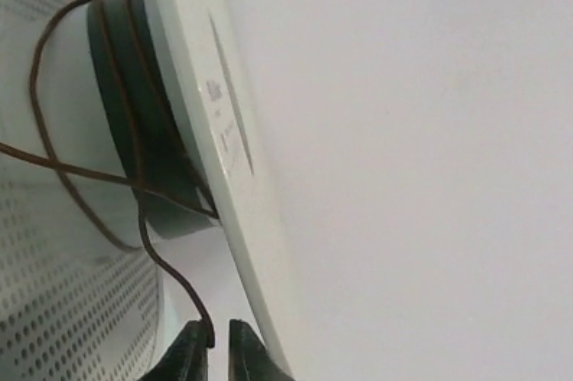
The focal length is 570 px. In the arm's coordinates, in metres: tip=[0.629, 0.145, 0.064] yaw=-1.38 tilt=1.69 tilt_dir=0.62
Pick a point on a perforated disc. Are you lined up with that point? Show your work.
Perforated disc: pixel (48, 312)
Spot straight below the gripper: (35, 364)
Error right in the picture ≈ -0.005 m, ignoring height (the point only appears right of the landing spot because of the viewpoint)
Error up in the picture ≈ 0.019 m
Picture right, in the arm's axes = (cos(yaw), sin(yaw)) = (cos(-1.38), sin(-1.38)) = (0.190, -0.982)
Picture up, in the arm's axes = (-sin(yaw), cos(yaw)) = (0.982, 0.190)
Move = error right · picture right + error up · picture up = -0.005 · (0.190, -0.982) + 0.019 · (0.982, 0.190) = (0.018, 0.009) m
New position = tip + move = (0.629, 0.145) + (0.018, 0.009) = (0.647, 0.154) m
Distance to move = √(0.018² + 0.009²) = 0.02012 m
Lined up (within 0.02 m)? 0.02012 ≥ 0.02, so no
